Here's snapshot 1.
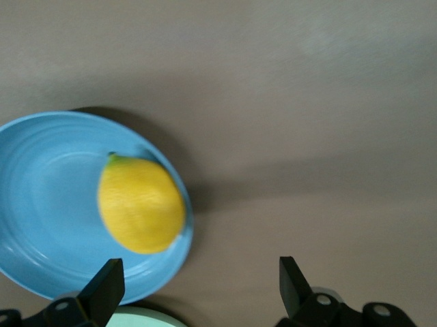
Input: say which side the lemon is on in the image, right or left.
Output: left
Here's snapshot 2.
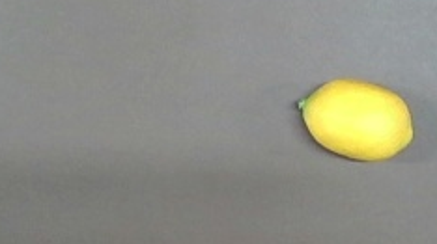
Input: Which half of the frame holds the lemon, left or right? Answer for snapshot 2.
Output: right
